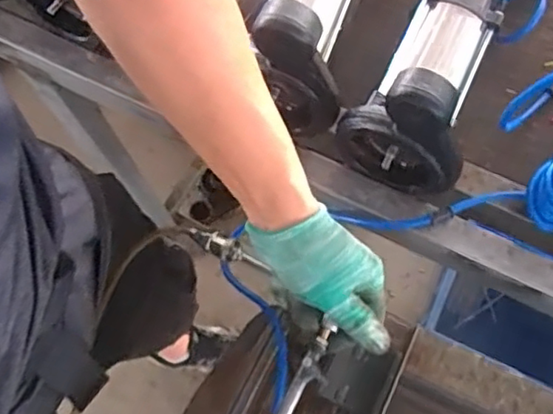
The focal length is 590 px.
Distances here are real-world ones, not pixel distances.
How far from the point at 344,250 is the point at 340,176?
16.2cm

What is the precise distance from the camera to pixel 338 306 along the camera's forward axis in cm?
45.7

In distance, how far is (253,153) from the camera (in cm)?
42.9

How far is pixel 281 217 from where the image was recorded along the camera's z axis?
1.482 feet

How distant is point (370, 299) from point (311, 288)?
0.06 metres

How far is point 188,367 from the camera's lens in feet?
4.09

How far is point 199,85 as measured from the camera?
40.9 centimetres

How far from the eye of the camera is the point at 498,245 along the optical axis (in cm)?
56.2

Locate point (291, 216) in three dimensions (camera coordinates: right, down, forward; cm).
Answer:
(1.4, 0.6, 44.9)

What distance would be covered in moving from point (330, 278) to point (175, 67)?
0.19 metres

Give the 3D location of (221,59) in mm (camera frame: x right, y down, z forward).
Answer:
(-35, -100, 394)

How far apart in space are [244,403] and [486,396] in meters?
0.22

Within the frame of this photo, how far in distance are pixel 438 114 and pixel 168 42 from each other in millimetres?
215

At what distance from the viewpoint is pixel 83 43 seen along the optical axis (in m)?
0.67

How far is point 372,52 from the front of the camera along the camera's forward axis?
2.308 ft

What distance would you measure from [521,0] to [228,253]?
0.46 m

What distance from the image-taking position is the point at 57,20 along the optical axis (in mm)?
656

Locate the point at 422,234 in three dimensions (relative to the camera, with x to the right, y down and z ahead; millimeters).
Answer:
(147, 26, 574)
